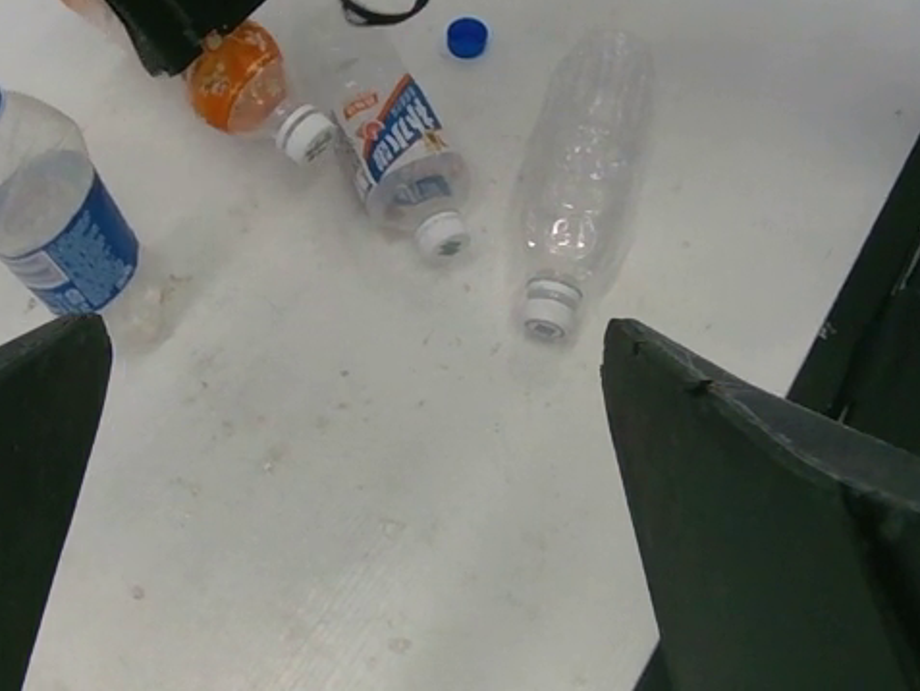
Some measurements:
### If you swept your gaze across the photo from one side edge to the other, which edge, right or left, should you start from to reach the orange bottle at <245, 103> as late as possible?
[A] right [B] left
[A]

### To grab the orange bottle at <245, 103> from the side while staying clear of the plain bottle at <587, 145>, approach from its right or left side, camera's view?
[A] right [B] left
[B]

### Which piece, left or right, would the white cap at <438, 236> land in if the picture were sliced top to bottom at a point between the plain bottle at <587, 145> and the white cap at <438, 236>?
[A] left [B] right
[A]

